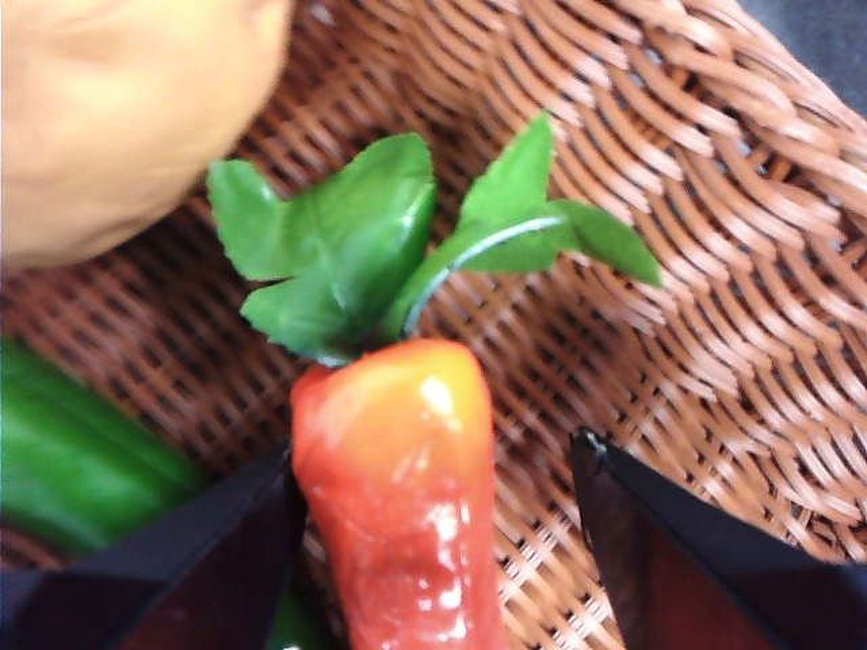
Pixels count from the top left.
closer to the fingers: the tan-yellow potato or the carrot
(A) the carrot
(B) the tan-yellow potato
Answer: (A)
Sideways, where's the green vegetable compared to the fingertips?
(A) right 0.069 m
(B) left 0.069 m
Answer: (B)
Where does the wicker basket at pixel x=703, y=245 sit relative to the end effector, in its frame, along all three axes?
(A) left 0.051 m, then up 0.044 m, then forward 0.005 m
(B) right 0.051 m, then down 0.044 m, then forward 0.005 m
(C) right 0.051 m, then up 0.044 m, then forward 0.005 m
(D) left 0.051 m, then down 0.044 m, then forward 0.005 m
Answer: (C)
